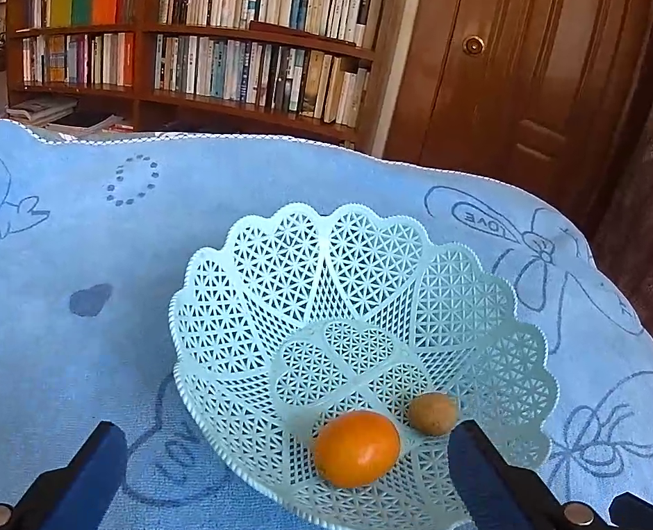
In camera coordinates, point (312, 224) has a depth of 29.0 centimetres.
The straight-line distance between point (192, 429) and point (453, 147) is 138.7 centimetres.
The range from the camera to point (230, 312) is 24.4 centimetres.
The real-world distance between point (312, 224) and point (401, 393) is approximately 12.5 centimetres.
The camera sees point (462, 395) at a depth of 25.3 centimetres.
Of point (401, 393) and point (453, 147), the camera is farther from point (453, 147).
